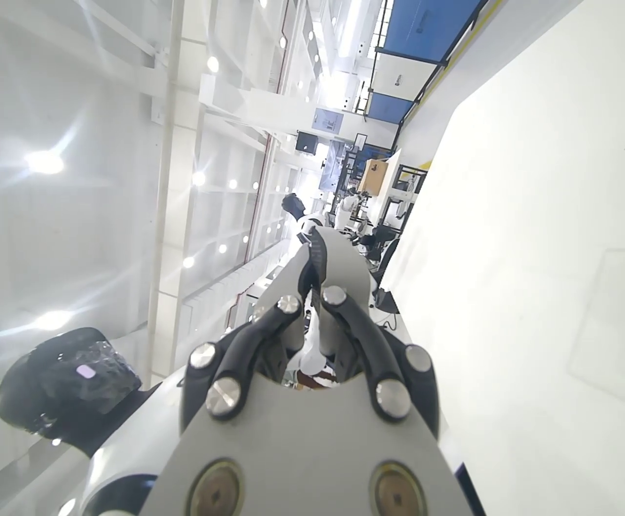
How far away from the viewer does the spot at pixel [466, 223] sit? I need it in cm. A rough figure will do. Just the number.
41
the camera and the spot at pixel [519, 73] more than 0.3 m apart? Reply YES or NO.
YES
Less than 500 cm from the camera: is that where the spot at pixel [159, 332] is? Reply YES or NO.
YES
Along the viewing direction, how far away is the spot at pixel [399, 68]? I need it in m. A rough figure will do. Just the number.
3.41
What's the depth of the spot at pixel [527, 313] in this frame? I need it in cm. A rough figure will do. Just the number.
24
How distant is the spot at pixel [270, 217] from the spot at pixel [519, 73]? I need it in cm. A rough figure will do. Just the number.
564
